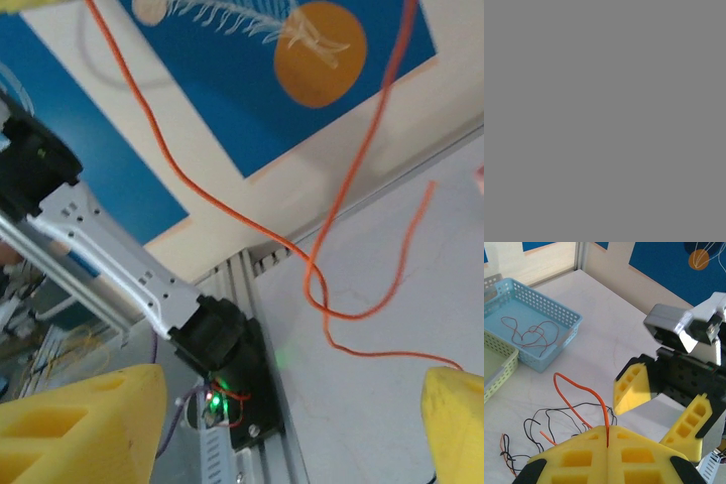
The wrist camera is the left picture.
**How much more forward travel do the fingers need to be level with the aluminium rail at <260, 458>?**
8.7 in.

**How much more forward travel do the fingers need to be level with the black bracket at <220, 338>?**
11.4 in.

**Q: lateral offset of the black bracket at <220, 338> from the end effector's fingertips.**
3.3 in to the left.

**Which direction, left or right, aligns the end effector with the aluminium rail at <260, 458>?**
Left.

